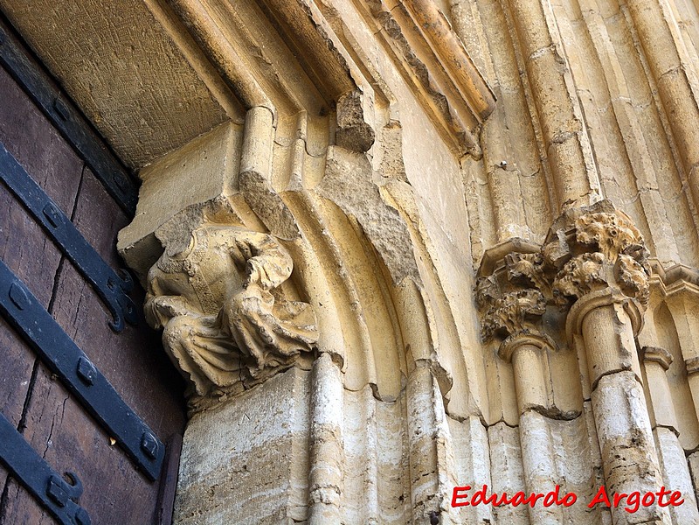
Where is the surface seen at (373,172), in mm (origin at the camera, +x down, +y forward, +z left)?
(-229, 3020, -61)

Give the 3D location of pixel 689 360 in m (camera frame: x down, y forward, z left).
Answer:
(0.25, 2.97, -0.86)

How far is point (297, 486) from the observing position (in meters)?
2.41

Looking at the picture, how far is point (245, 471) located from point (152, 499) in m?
0.22

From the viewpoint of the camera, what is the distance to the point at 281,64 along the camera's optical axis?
3.17 m

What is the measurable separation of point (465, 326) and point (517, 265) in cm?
27

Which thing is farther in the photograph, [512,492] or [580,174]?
[580,174]

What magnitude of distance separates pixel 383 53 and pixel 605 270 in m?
1.04

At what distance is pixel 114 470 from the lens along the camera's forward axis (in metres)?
2.51

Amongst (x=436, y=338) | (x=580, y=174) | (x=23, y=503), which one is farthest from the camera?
(x=580, y=174)

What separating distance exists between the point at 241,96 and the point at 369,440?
3.35 ft

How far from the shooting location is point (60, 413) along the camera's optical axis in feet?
7.98

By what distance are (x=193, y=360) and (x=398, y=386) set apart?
47 centimetres

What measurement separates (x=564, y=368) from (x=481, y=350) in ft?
0.71

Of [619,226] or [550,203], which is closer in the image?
[619,226]

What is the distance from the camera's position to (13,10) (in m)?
3.09

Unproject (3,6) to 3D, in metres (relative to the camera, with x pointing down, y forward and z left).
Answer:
(-0.67, 3.11, 0.91)

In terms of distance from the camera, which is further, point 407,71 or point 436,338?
point 407,71

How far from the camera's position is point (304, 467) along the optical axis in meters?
2.45

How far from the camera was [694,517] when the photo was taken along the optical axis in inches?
99.3

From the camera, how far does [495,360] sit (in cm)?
296

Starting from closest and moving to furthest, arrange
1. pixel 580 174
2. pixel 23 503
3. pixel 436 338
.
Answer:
pixel 23 503, pixel 436 338, pixel 580 174

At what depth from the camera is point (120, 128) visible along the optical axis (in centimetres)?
317
